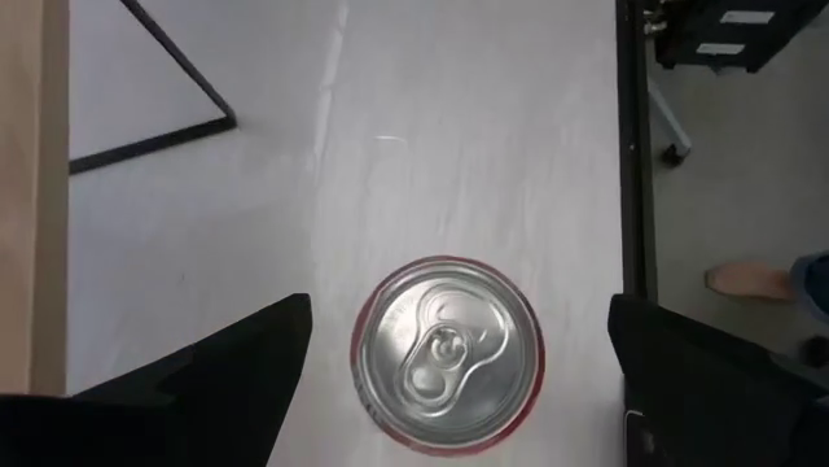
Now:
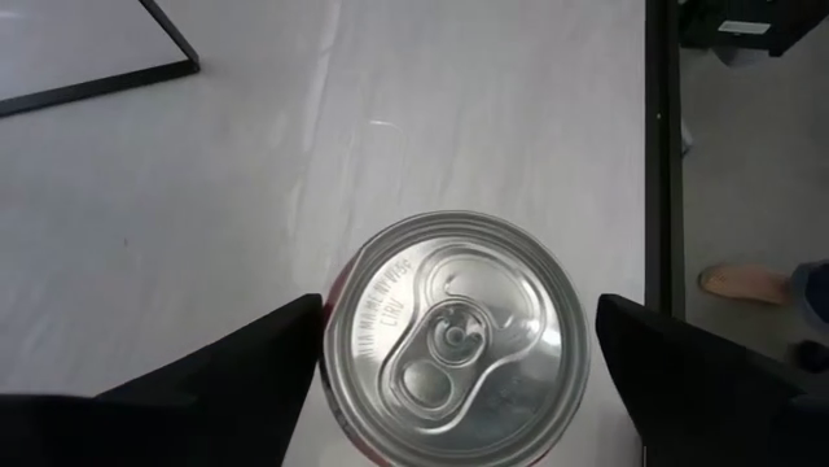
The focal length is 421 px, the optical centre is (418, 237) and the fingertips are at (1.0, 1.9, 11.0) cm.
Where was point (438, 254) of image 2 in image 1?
[431, 291]
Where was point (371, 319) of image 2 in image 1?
[387, 340]
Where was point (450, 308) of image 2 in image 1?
[441, 329]
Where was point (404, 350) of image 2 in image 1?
[412, 360]
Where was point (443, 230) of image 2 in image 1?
[435, 273]
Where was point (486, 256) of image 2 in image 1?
[466, 291]
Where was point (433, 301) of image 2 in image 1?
[429, 325]
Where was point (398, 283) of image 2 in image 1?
[404, 313]
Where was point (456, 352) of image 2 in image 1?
[447, 359]
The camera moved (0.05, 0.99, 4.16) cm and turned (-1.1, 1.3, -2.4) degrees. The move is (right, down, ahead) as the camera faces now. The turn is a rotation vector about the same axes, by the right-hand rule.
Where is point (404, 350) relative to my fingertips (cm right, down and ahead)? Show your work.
Same point in image 1: (412, 360)
Lens distortion: small
Without the rotation = (412, 360) rotated by (1.1, -1.3, 2.4) degrees = (398, 351)
Disparity in x = 398 - 404 = -6 px, too small to triangulate
Depth ≈ 9.2 cm
Right of the camera = (x - centre x) · depth / focal length = (404 - 418) · 9.2 / 421 = -0.3 cm
Down from the camera = (y - centre y) · depth / focal length = (350 - 237) · 9.2 / 421 = 2.5 cm
Offset = (right, down, depth) - fingertips = (-0.3, 2.5, 9.2) - (1.0, 1.9, 11.0) = (-1.3, 0.6, -1.8) cm
Between the fingers? yes
